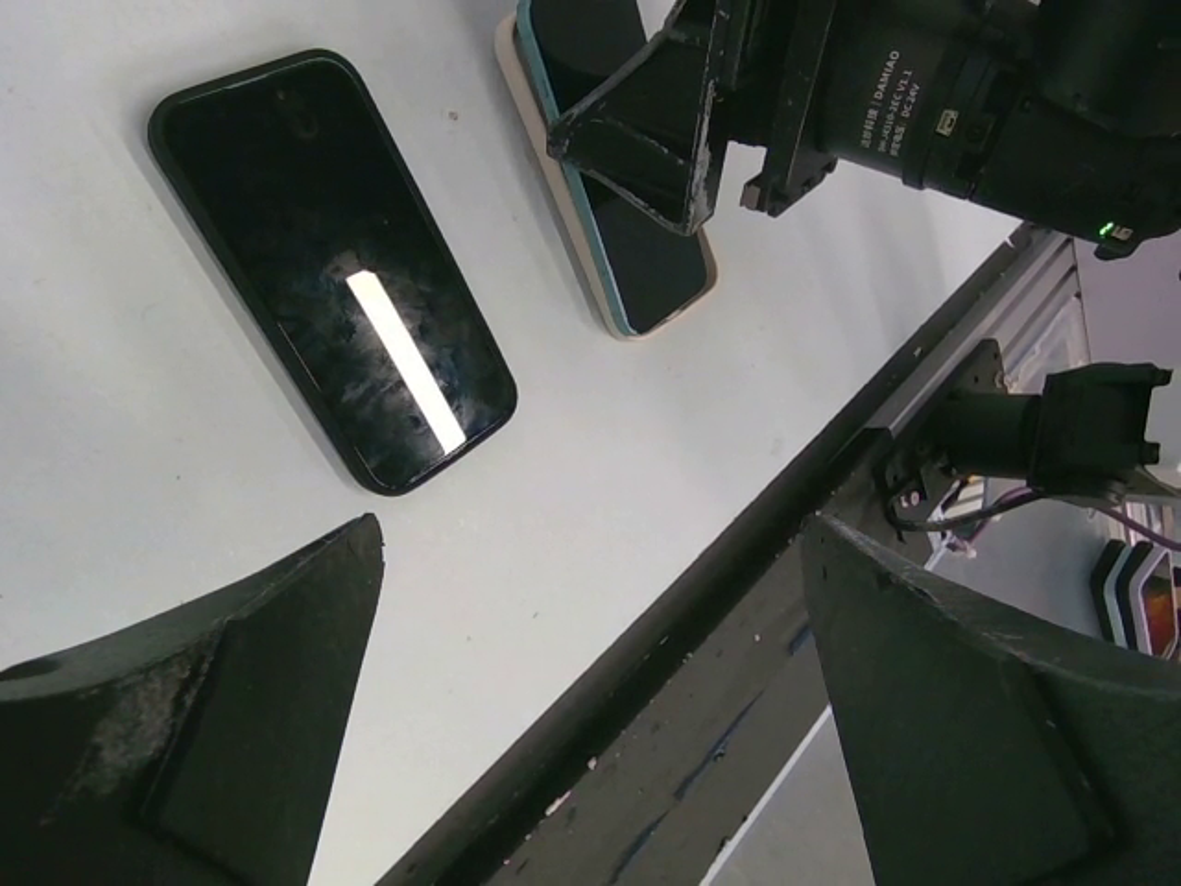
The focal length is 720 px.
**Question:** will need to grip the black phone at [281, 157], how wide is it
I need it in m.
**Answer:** 0.075 m.

